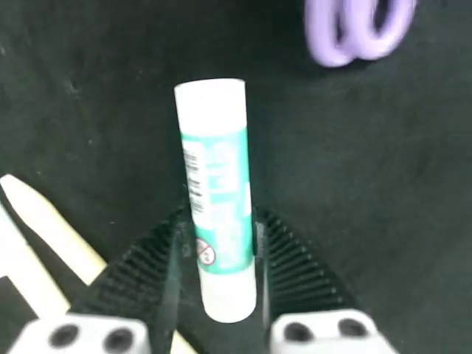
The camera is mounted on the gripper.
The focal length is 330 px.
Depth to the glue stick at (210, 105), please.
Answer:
10.7cm
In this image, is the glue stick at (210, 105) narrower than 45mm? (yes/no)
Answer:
yes
